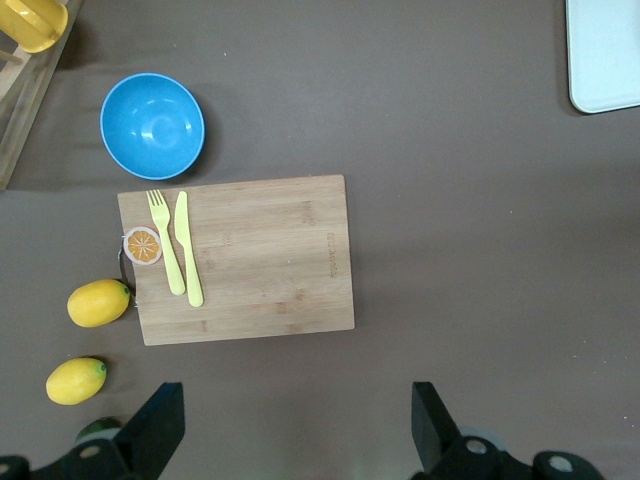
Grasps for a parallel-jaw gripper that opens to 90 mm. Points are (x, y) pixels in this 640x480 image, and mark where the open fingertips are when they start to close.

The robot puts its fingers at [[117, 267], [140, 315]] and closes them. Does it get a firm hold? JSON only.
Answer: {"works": false, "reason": "slips"}

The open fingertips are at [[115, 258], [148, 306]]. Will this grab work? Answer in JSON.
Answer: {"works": false, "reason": "misses"}

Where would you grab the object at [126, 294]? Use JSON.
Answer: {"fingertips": [[85, 276], [120, 324]]}

